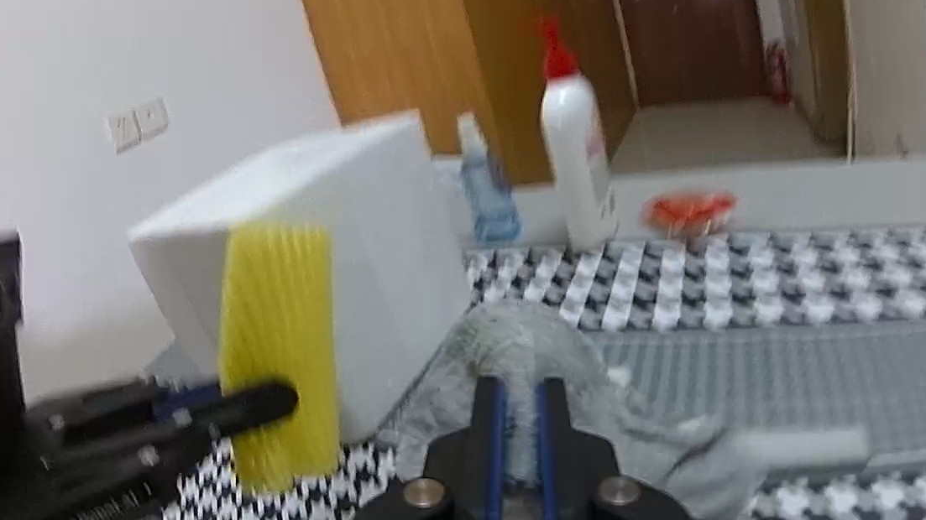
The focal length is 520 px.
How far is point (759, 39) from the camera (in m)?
3.22
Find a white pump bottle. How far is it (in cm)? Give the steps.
Location: (576, 157)
Edges: (551, 21), (594, 249)
Size in pixels = √((594 − 551)² + (249 − 21)²) = 232 px
True size ≈ 19.9 cm
Depth = focal length × true size / size in pixels = 520 × 19.9 / 232 = 44.6 cm
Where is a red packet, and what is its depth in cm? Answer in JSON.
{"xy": [689, 209], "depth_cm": 42.8}
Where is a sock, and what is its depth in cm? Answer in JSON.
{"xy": [517, 350], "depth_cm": 14.1}
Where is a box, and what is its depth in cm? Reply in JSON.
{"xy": [391, 262], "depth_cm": 32.7}
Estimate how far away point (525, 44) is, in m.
1.80
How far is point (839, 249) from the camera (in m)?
0.35
